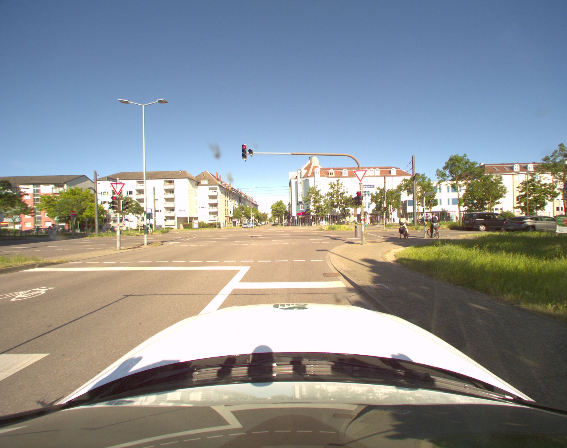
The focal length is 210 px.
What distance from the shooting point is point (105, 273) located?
6747 millimetres

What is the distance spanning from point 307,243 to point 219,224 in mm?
58218

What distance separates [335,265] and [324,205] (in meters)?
43.8

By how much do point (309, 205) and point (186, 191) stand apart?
3593 cm

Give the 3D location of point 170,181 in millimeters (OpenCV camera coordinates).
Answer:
(-34861, -12124, 63135)

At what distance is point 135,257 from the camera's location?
9742 millimetres

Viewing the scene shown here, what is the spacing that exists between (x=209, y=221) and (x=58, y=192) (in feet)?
126

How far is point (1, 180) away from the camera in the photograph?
27.5m

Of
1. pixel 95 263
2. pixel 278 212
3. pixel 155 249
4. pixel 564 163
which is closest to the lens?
pixel 95 263

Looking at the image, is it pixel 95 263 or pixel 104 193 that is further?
pixel 104 193

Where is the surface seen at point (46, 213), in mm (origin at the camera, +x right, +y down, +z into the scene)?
(-59337, -2276, 52262)

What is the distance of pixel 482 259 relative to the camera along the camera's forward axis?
535cm

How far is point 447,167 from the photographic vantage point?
24734 millimetres

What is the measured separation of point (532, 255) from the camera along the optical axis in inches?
217

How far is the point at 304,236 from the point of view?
20007mm

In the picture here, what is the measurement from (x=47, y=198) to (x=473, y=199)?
100 meters

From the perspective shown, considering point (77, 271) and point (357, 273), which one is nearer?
point (357, 273)

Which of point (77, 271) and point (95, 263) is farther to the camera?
point (95, 263)

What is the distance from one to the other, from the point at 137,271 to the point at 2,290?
2.66 meters

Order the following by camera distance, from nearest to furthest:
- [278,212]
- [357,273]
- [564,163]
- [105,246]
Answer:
[357,273] → [105,246] → [564,163] → [278,212]

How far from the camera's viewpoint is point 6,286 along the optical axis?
5339 mm

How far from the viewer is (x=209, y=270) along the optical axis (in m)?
6.92

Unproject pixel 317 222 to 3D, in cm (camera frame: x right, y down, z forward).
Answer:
(740, 3, 5301)
